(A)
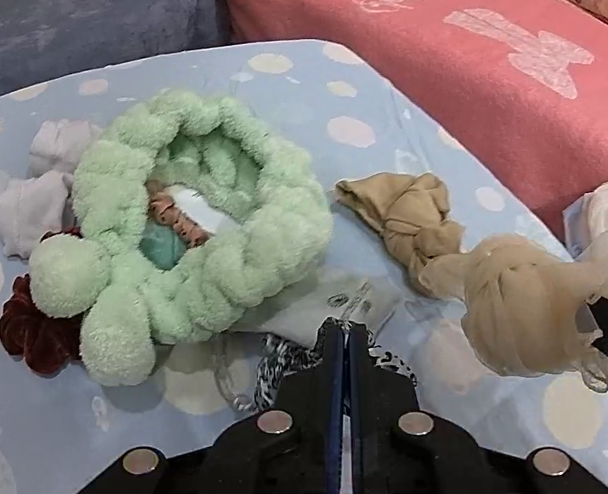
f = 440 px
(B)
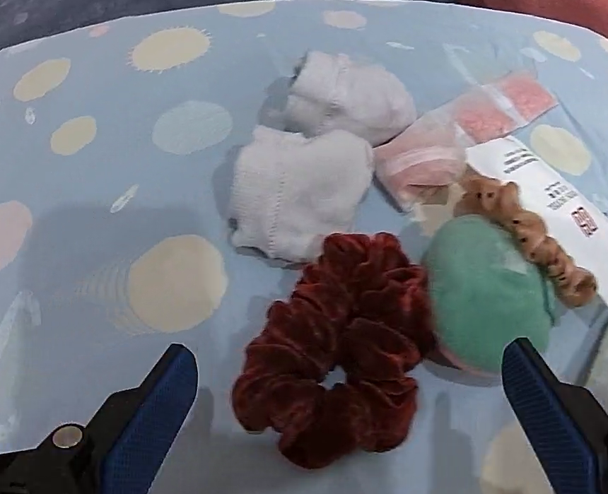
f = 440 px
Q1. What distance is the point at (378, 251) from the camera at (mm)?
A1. 161

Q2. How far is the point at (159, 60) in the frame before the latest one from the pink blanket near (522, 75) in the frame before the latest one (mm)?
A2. 431

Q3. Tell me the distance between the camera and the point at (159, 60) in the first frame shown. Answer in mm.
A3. 443

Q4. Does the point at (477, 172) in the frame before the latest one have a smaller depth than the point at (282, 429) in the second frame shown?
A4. no

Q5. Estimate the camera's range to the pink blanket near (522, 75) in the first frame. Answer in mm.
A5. 452

